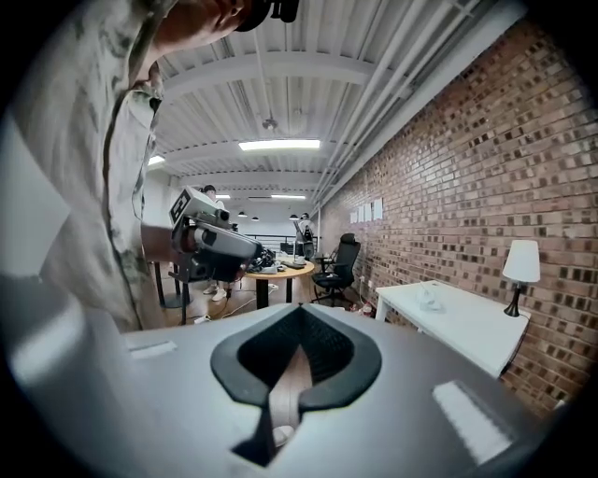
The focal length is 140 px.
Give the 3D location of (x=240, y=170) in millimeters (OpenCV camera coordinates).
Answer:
(-1834, -1984, 3870)

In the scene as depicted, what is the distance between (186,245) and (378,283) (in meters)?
2.061

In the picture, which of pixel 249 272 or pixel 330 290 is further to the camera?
pixel 330 290

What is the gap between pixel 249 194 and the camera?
16.072ft

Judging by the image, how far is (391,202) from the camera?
5.034 ft

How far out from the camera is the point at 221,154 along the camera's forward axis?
245.6cm

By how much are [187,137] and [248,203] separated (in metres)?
3.090

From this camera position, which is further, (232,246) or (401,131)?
(401,131)

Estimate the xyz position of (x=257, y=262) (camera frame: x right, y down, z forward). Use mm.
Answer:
(-390, 243, 1218)

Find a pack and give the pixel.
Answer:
(431,300)

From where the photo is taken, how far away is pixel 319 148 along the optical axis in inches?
98.93

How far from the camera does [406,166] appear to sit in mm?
1207

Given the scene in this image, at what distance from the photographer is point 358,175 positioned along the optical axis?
8.027 ft

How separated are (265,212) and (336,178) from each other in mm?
2758

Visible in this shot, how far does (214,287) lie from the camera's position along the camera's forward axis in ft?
7.282

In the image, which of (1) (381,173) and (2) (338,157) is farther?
(2) (338,157)

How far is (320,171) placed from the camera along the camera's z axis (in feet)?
12.923

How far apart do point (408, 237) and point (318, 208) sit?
405.1 centimetres
